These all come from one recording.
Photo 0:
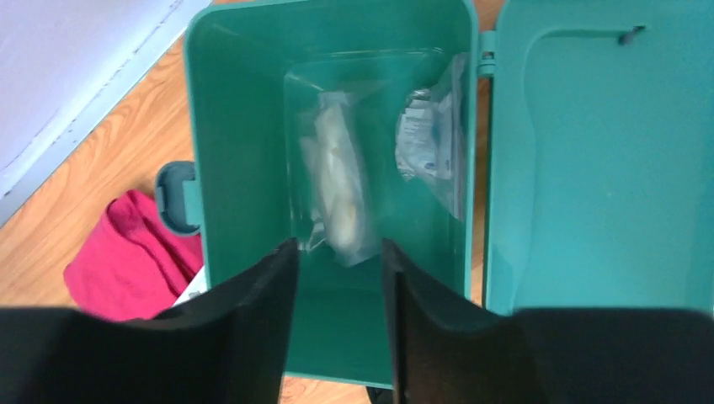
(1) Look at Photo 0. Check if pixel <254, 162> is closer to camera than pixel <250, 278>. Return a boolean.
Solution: false
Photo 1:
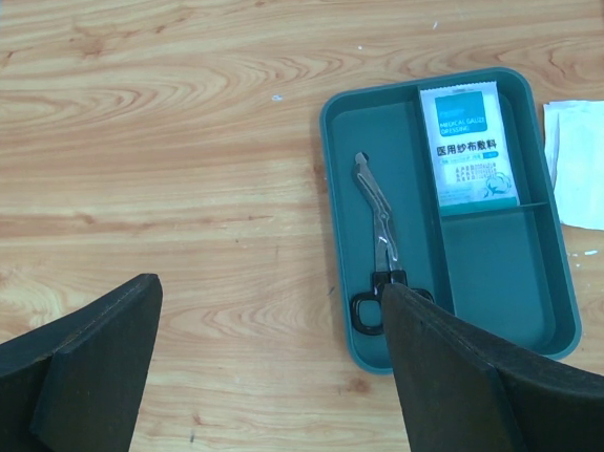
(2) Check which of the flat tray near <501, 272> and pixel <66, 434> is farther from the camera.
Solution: flat tray near <501, 272>
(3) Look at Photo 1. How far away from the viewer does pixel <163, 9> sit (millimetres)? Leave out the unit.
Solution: 423
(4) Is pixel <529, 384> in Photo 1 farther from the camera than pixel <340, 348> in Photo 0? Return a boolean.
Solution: false
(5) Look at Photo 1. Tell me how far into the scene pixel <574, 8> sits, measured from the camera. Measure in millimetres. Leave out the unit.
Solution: 381
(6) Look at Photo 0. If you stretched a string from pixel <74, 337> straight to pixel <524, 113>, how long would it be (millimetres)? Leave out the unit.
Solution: 201
